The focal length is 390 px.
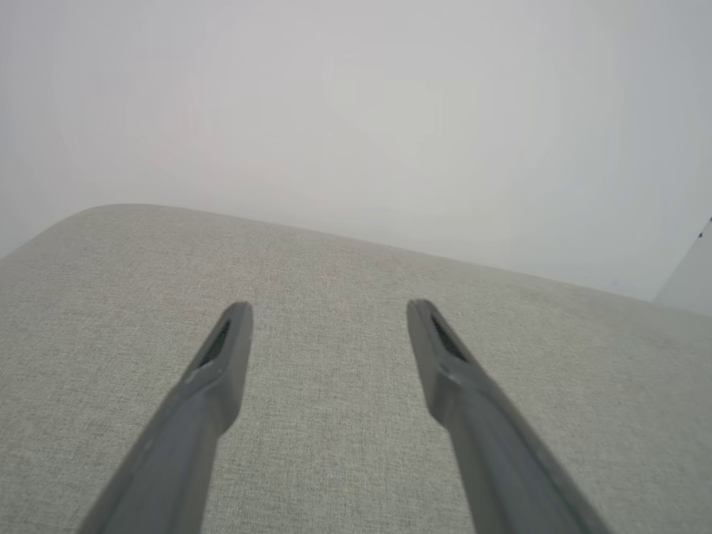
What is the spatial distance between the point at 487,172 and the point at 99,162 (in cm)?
64.4

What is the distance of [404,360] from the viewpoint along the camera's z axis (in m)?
0.311

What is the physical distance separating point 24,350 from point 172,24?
0.480 meters

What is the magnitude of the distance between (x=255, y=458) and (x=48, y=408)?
12.6 centimetres

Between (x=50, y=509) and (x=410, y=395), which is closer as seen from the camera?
(x=50, y=509)

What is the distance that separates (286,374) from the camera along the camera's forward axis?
0.275m

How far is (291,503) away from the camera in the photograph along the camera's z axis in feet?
0.679

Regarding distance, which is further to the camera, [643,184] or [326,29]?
[643,184]

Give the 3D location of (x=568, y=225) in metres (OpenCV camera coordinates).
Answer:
(0.387, -0.078, 0.721)

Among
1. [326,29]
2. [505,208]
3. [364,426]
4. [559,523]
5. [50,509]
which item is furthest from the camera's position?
[505,208]

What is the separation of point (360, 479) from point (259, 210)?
20.18 inches

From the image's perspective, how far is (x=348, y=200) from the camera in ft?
2.172

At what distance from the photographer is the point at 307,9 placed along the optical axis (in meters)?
0.510

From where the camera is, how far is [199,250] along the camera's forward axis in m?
0.400

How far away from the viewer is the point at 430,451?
25.1cm

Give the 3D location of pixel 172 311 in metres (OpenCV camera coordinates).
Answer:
(-0.148, 0.036, 0.306)

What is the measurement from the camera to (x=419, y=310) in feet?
0.312

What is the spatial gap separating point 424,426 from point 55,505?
0.689 ft

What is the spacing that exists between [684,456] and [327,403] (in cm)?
26.5

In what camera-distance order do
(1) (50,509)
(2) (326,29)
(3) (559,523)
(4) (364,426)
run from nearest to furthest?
1. (3) (559,523)
2. (1) (50,509)
3. (4) (364,426)
4. (2) (326,29)

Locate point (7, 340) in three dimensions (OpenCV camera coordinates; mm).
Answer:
(-242, 52, 250)

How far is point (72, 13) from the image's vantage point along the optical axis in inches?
19.23
